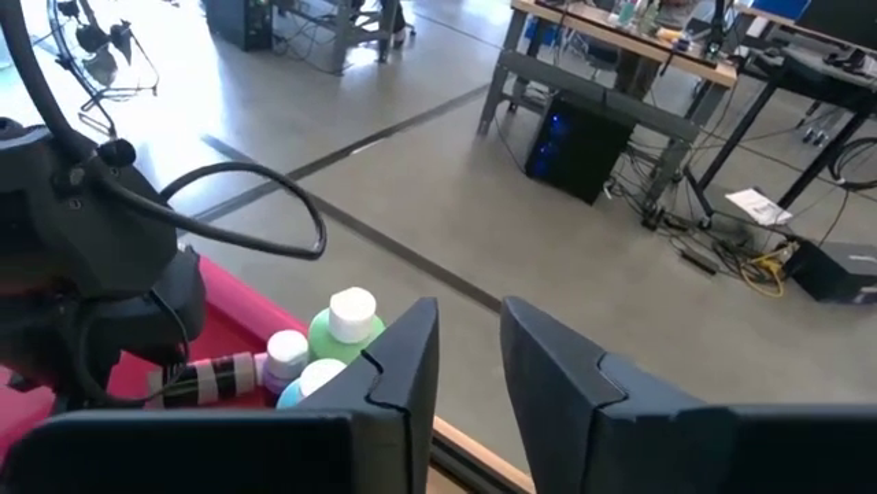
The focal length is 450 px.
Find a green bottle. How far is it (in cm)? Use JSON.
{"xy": [348, 327], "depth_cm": 26.0}
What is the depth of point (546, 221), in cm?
236.4
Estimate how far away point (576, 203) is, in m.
2.58
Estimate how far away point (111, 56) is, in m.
2.11
